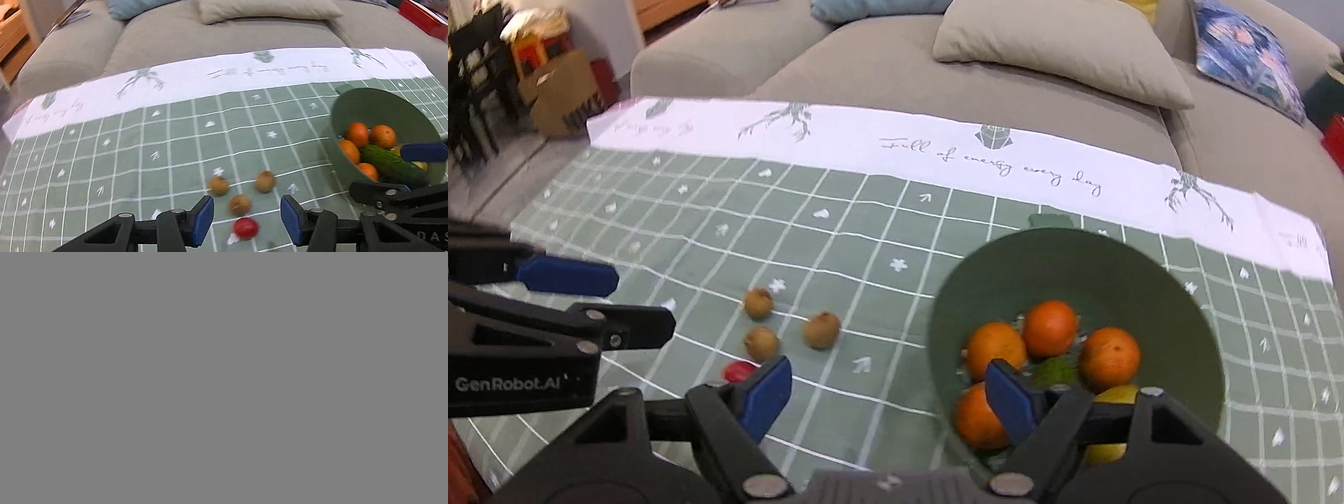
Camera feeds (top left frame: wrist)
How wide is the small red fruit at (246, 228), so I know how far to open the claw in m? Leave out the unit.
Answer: 0.031
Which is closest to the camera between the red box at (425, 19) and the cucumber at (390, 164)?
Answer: cucumber
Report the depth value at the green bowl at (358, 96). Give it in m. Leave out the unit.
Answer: 0.350
